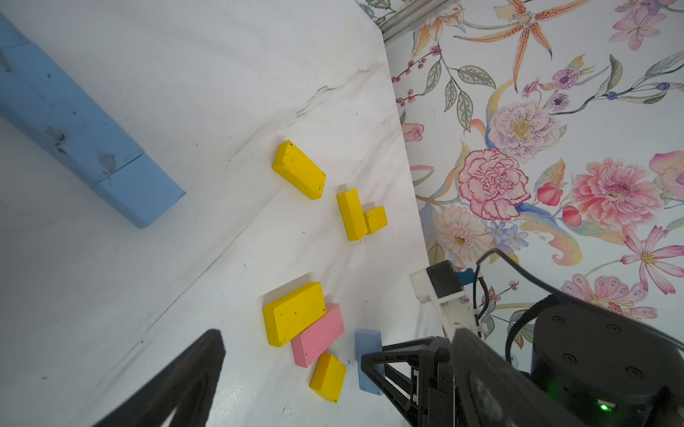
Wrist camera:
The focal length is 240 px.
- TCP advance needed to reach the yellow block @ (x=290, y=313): 0.082 meters.
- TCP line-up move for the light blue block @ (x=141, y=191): 0.113 meters to the left / 0.034 meters up.
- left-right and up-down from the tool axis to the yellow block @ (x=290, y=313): 0.041 meters to the left / 0.079 meters down.
